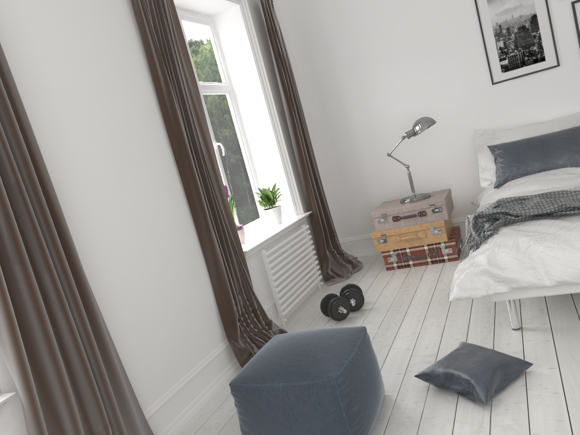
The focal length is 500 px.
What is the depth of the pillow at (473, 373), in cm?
236.0
